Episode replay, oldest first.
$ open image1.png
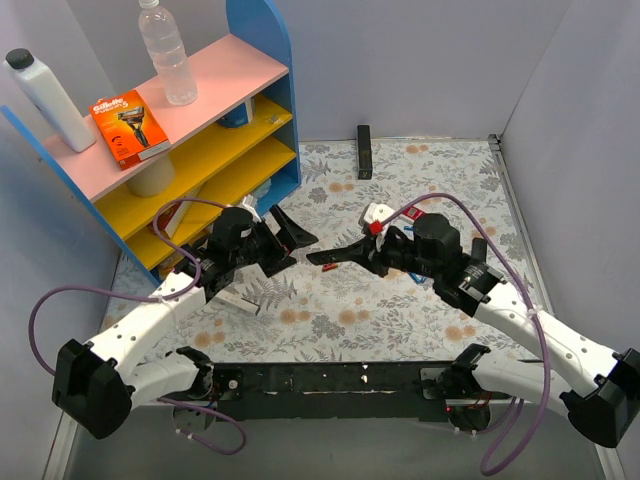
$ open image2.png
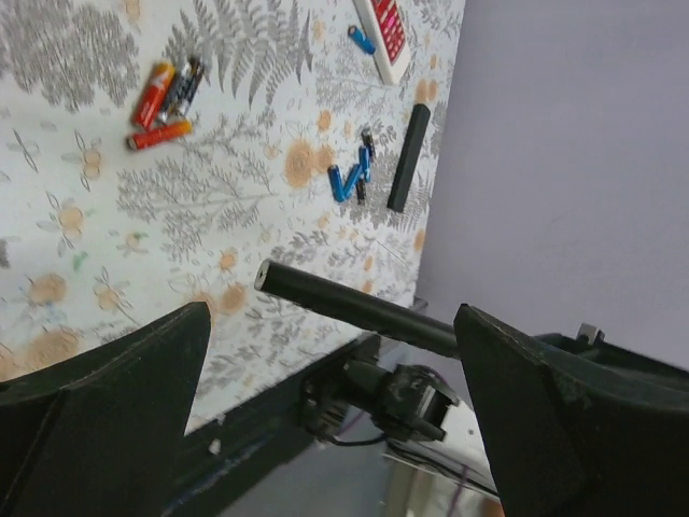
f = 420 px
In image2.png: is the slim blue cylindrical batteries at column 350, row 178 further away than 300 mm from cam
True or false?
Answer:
True.
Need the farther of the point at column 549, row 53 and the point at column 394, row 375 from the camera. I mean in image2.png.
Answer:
The point at column 549, row 53.
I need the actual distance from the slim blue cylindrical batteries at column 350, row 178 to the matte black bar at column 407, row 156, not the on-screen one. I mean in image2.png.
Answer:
140 mm.
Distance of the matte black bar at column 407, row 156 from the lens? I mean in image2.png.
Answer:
582 mm.
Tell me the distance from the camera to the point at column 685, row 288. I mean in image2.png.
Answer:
591 mm.
